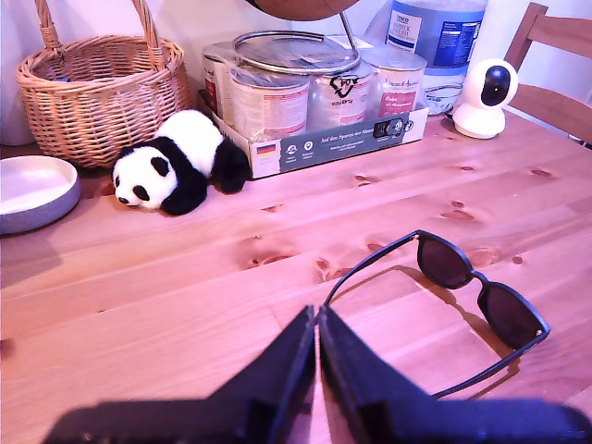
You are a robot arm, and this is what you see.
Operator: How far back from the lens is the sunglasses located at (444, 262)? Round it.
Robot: The camera is 38 cm from the sunglasses located at (444, 262).
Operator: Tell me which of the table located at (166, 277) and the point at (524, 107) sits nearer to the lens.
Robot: The table located at (166, 277), it seems.
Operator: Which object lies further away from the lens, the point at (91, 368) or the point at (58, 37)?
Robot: The farther one is the point at (58, 37).
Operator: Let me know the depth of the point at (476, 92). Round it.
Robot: About 67 cm.
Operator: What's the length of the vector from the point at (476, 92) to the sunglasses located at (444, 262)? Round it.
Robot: Close to 41 cm.
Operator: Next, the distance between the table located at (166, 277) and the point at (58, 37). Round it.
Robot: Around 40 cm, point to point.
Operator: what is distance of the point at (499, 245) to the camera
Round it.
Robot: Depth: 44 cm.
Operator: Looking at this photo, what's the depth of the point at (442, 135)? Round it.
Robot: Estimated at 63 cm.
